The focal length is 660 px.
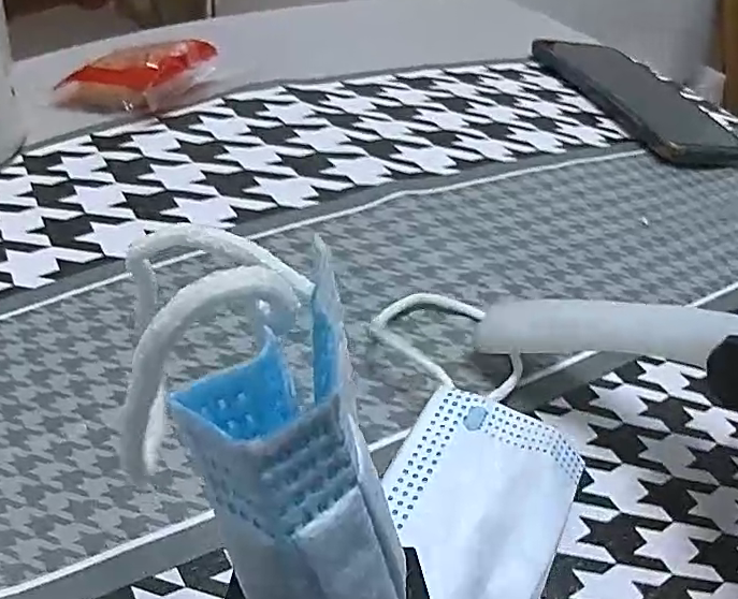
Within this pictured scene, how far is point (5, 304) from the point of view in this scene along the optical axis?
20.9 cm

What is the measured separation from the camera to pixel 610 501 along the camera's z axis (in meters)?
0.17

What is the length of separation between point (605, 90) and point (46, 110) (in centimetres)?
32.9

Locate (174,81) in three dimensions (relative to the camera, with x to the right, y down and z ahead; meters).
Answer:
(-0.099, -0.117, 0.324)

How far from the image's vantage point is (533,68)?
43.0 cm

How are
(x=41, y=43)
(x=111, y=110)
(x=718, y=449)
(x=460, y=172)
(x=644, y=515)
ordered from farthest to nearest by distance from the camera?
(x=41, y=43) > (x=111, y=110) > (x=460, y=172) > (x=718, y=449) > (x=644, y=515)

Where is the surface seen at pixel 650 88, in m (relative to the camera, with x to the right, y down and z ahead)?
(0.187, -0.145, 0.399)

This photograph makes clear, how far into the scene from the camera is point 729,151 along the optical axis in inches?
13.70

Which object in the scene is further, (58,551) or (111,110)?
(111,110)

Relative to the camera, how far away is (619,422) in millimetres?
191

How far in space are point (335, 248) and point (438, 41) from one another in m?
0.27

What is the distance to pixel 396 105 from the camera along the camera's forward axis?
0.35m

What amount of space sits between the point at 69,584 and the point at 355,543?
104mm

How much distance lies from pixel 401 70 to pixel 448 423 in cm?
29.0

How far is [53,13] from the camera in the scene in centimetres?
308.8

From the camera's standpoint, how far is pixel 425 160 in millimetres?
305

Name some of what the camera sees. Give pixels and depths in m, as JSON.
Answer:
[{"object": "folded blue pleated face masks", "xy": [309, 511], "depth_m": 0.065}]

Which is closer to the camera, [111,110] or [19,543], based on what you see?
[19,543]
